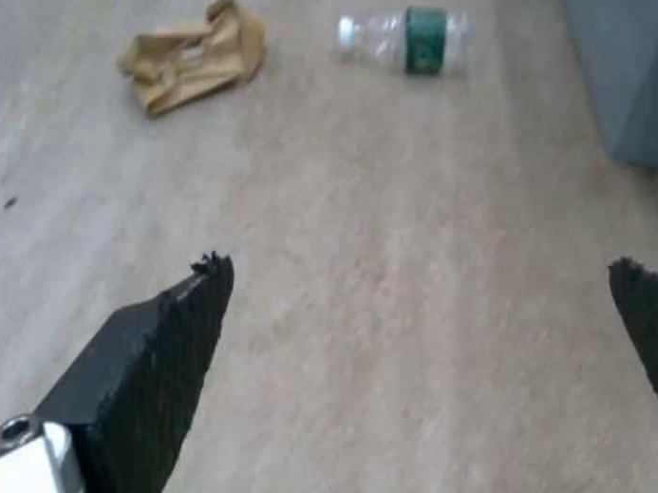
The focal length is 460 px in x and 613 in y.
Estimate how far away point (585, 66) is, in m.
0.669
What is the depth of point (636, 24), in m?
0.523
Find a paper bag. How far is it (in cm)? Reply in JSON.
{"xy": [194, 55], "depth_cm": 55.3}
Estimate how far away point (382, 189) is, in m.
0.519
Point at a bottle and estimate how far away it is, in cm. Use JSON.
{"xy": [409, 35], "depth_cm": 60.4}
